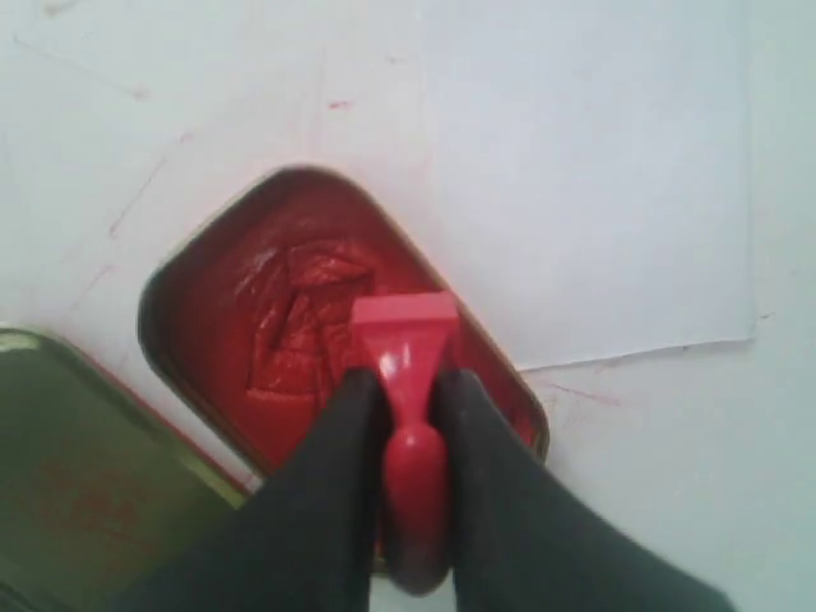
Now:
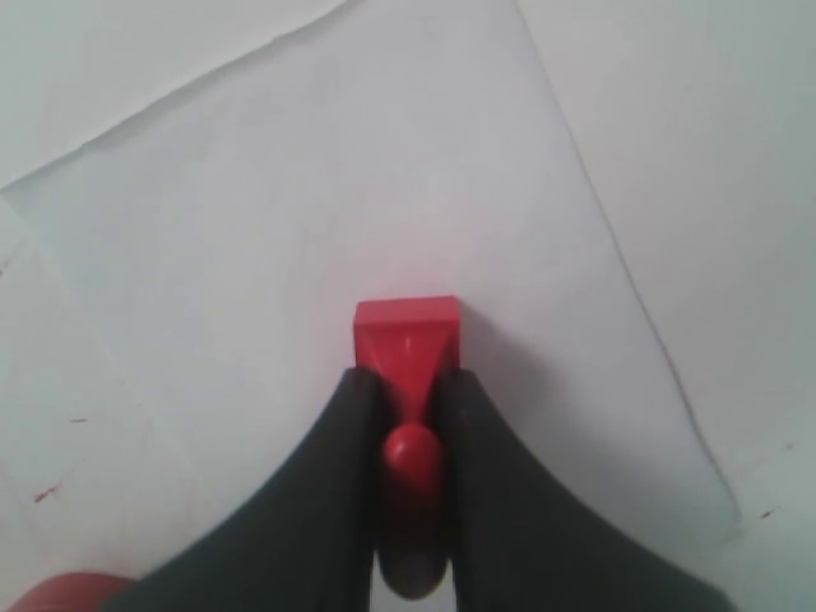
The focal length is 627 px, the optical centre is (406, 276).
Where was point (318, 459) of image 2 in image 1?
on the gripper
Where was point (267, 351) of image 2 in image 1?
[516, 93]
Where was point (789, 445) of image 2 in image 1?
[753, 258]
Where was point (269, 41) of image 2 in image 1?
out of view
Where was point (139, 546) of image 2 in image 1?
[391, 180]
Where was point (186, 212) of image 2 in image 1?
[511, 0]
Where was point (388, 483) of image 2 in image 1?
on the gripper
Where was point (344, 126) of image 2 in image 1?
out of view
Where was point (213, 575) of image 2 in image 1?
on the gripper
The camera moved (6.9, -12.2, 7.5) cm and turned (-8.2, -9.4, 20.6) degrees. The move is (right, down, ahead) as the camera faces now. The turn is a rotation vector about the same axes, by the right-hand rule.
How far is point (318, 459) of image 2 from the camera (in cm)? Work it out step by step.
Match in image 1: it moves with the camera, so can't triangulate
Depth ≈ 8.4 cm
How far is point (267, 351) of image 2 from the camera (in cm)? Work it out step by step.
Match in image 1: (516, 93)
Lens distortion: small
With the camera's turn undone = (516, 93) rotated by (8.2, 9.4, -20.6) degrees = (537, -66)
Shift in y = -66 - 351 = -417 px
Pixels from centre = -66 - 276 = -342 px
Depth = (focal length * move down - pixels from centre * move ahead) / shift = (627 * (-12.2) - (-342) * 7.5) / (-417) = (-7649.4 - (-2565)) / (-417) = -5084.4 / (-417) = 12.2 cm
